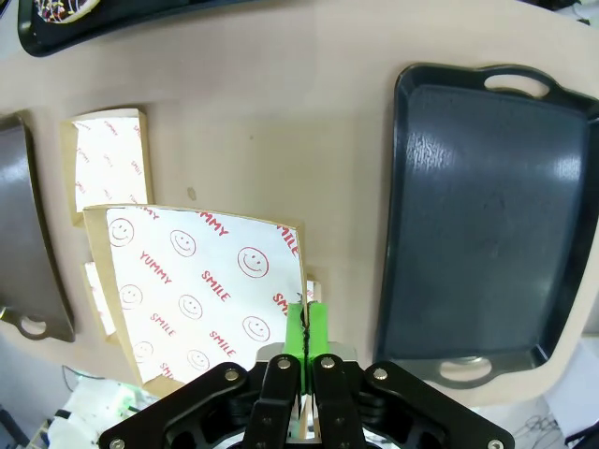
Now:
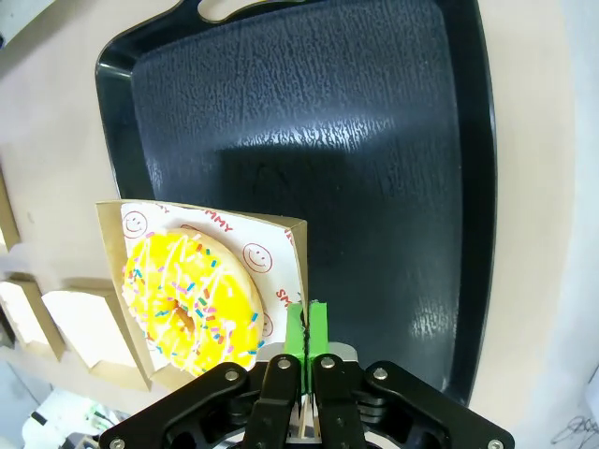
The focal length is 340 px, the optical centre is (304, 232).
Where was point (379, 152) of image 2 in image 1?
[549, 197]
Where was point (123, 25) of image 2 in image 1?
[404, 49]
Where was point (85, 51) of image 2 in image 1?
[353, 51]
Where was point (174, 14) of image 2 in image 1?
[472, 73]
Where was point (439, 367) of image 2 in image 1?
[538, 330]
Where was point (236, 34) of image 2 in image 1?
[497, 102]
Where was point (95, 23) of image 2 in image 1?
[371, 31]
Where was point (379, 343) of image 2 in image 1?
[514, 313]
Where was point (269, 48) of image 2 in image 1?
[513, 120]
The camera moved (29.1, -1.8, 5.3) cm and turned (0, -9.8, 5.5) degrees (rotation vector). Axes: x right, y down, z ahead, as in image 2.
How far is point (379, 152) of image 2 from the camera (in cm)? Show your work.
In image 1: (549, 197)
Lens distortion: too large to triangulate
Depth ≈ 22.4 cm
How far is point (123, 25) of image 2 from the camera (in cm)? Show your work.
In image 1: (404, 49)
Lens distortion: too large to triangulate
Depth ≈ 22.7 cm
